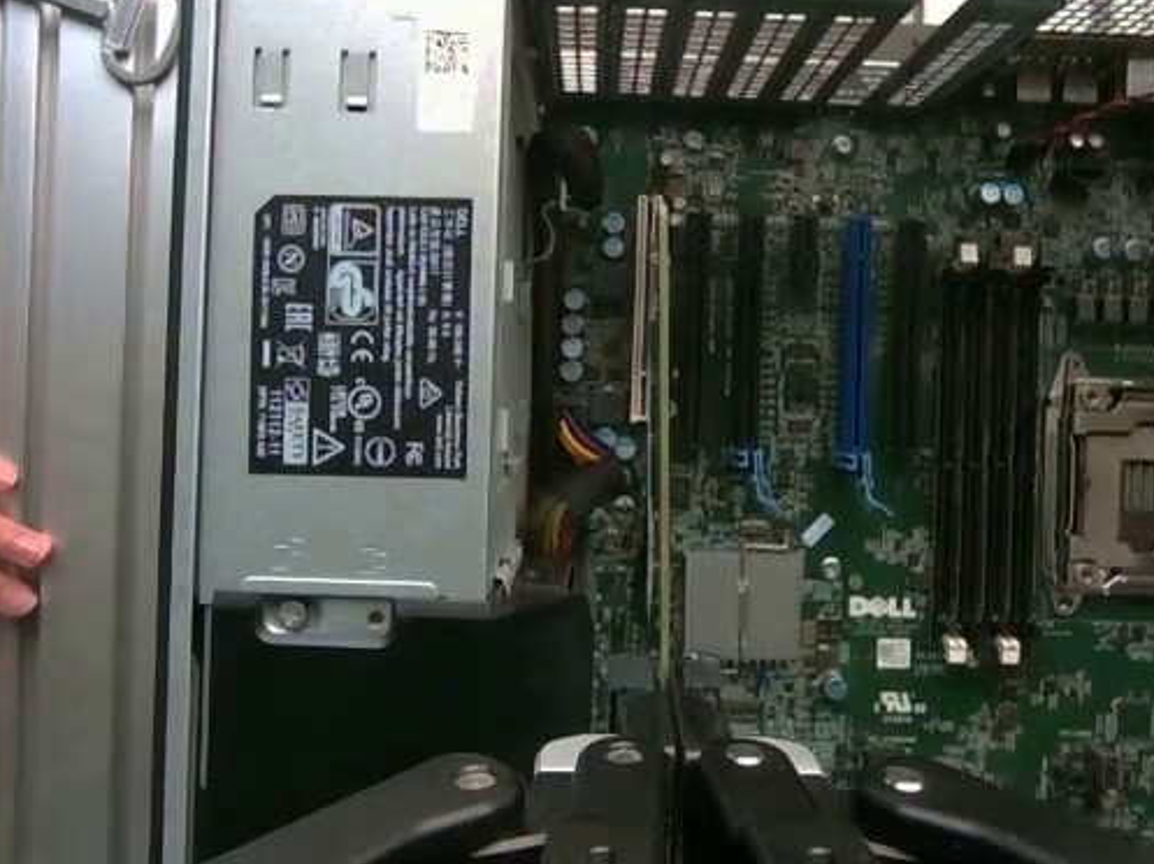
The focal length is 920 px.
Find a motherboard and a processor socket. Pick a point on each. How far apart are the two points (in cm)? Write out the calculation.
Motherboard: pixel (962, 449), depth ≈ 35.5 cm
Processor socket: pixel (1136, 449), depth ≈ 35.5 cm
Difference in the image plane ≈ 6.9 cm
Depth difference = 35.5 − 35.5 = 0.0 cm
Distance = √(difference in the image plane² + depth difference²) = √(6.9² + 0.0²) = 6.9 cm
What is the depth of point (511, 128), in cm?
23.8
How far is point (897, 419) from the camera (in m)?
0.352
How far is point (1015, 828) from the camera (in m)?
0.083
